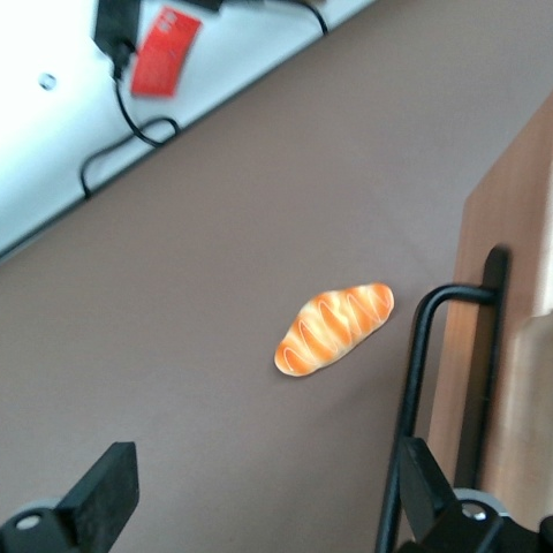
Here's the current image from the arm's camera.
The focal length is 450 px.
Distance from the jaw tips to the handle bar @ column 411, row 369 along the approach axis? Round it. 3 cm
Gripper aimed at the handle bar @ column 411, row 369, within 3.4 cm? nope
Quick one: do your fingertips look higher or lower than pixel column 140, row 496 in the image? higher
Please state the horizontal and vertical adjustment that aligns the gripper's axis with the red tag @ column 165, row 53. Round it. left by 13 cm; up by 24 cm
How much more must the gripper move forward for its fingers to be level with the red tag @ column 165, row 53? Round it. 35 cm
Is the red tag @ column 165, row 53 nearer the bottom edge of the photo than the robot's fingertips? nope
